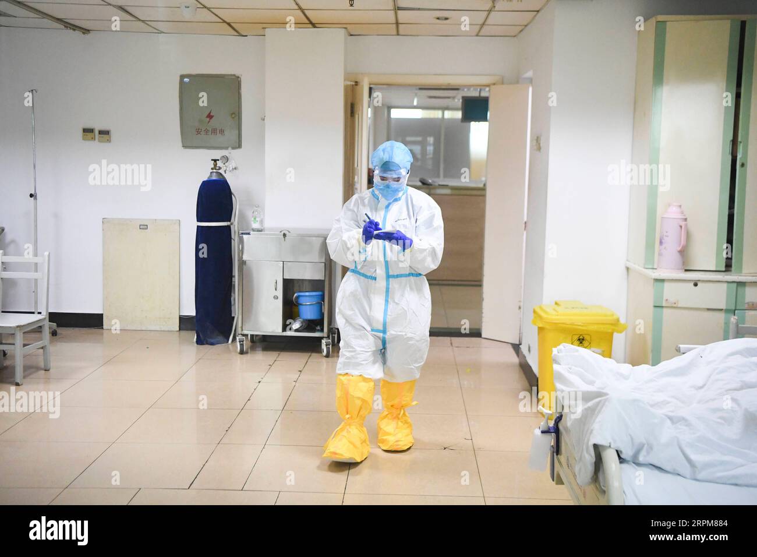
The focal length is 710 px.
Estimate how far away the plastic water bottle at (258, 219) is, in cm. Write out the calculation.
Endpoints: (256, 205), (257, 231)
Actual size: about 20.7 cm
Apparent size = sqrt((257 - 256)^2 + (231 - 205)^2) = 26 px
Depth = focal length * actual size / apparent size = 710 * 20.7 / 26 = 565.3 cm
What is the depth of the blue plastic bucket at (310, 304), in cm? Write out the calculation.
Endpoints: (293, 298), (323, 298)
Actual size: about 22.6 cm
Apparent size = 323 - 293 = 30 px
Depth = focal length * actual size / apparent size = 710 * 22.6 / 30 = 534.9 cm
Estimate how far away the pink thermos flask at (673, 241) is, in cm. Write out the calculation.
Endpoints: (676, 204), (670, 270)
Actual size: about 35.6 cm
Apparent size = sqrt((676 - 670)^2 + (270 - 204)^2) = 66 px
Depth = focal length * actual size / apparent size = 710 * 35.6 / 66 = 383.0 cm
